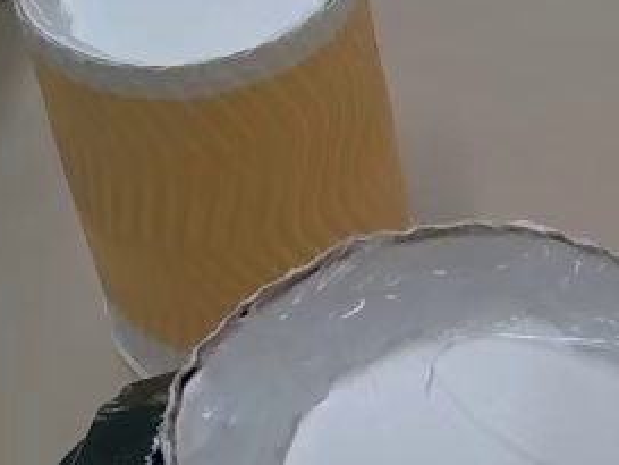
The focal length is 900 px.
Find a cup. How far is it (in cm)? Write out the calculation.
Pixel: (191, 3)
Edges: (58, 141), (375, 47)
Apparent span = sqrt((375 - 58)**2 + (141 - 47)**2) = 331 px
Real span ~ 5.3 cm
Distance = focal length * real span / apparent span = 900 * 5.3 / 331 = 14.4 cm
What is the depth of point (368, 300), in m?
0.08
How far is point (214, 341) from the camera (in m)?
0.08
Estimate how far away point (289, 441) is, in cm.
7.2
